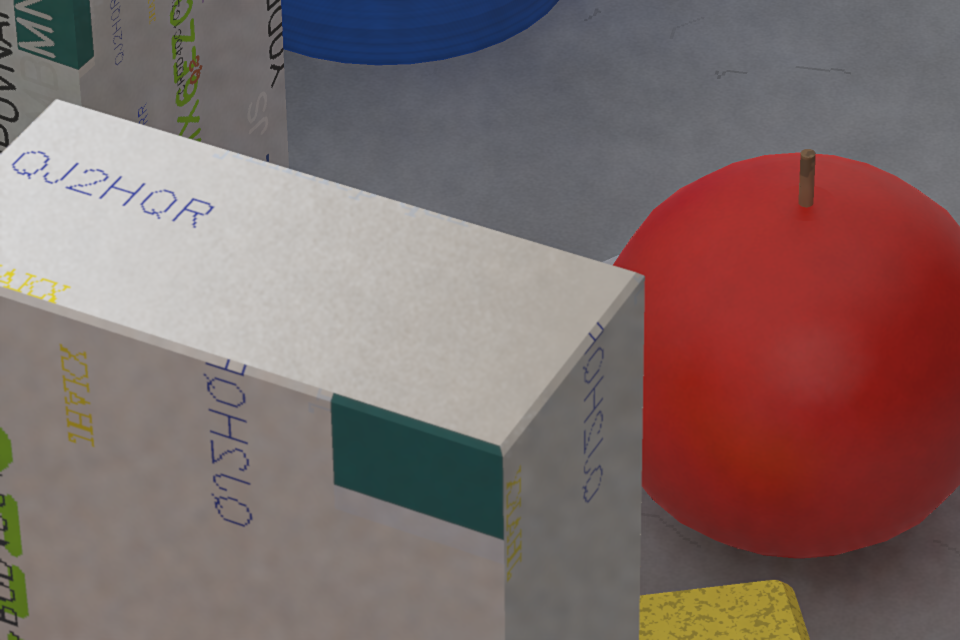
depth from camera for the spot at pixel (194, 595) 52.9 cm
Work out which of the spot at pixel (844, 294) and the spot at pixel (118, 333) is closer to the camera. the spot at pixel (118, 333)
Which of the spot at pixel (754, 544) and the spot at pixel (780, 149) is at the greater distance from the camera? the spot at pixel (780, 149)
Could you work out the distance between the spot at pixel (926, 416) and the spot at pixel (844, 294)? 2.5 cm
How far from the camera would you say the spot at pixel (773, 585) is? 69.1 cm
